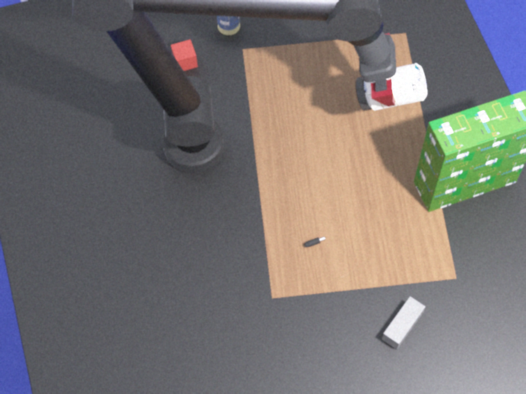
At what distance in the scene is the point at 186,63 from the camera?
1843mm

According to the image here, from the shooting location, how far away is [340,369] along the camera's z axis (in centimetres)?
160.2

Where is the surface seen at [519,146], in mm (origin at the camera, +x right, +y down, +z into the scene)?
(415, -82, 1609)

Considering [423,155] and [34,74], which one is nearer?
[423,155]

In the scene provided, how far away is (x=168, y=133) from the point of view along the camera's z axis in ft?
5.404

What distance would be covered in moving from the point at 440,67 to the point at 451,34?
0.262 feet

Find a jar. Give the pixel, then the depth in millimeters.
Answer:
(402, 85), 1637 millimeters

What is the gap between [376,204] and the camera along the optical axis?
1730 mm

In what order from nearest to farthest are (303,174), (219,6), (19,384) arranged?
(219,6)
(303,174)
(19,384)

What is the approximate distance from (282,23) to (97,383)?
30.10 inches

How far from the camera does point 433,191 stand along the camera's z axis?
1655 millimetres

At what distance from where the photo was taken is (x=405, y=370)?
5.247 feet

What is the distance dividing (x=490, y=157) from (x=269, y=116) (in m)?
0.420

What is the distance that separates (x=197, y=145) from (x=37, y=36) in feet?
1.394

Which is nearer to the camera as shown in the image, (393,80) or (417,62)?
(393,80)

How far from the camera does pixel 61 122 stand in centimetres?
181.6

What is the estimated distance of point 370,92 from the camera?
5.428 ft

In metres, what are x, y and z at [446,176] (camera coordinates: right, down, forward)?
(0.297, -0.033, 1.611)
